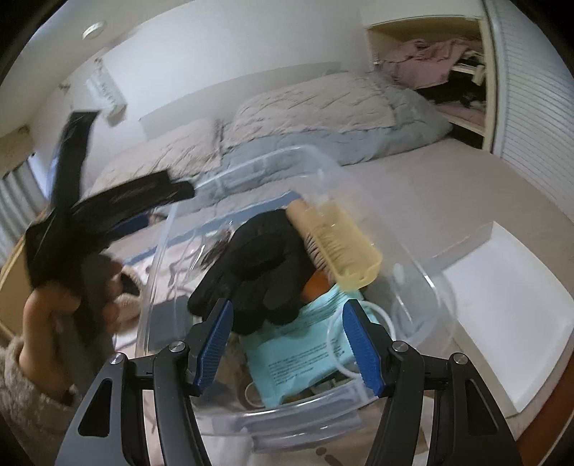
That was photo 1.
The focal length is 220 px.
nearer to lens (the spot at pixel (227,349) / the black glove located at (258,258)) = the spot at pixel (227,349)
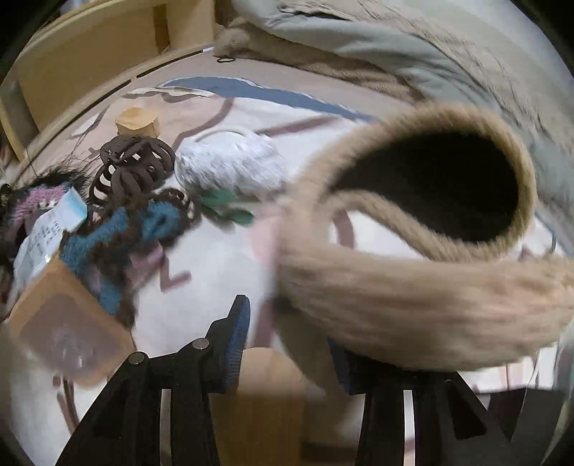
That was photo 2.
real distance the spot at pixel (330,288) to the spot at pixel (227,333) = 4.6 cm
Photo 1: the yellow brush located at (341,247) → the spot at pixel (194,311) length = 18.8 cm
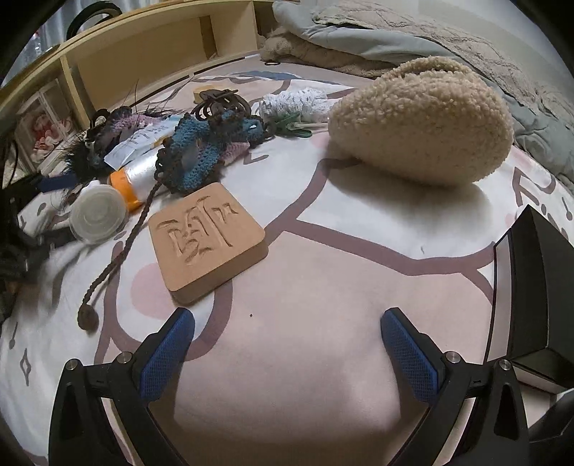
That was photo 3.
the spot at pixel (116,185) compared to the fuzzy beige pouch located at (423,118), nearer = the fuzzy beige pouch located at (423,118)
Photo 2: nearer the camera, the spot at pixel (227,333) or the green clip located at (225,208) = the spot at pixel (227,333)
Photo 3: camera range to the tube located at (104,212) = 14.3 cm
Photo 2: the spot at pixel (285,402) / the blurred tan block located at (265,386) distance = 1.3 cm
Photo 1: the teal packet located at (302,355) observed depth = 20.0 cm
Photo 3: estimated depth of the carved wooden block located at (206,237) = 12.1 cm
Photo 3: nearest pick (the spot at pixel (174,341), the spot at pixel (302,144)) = the spot at pixel (174,341)
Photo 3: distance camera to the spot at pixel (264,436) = 7.2 cm
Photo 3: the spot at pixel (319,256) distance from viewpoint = 12.4 cm
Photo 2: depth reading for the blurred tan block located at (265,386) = 9.0 cm
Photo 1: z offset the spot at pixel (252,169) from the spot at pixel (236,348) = 15.4 cm
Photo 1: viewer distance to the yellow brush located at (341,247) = 26.2 cm
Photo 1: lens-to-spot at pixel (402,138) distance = 68.7 cm
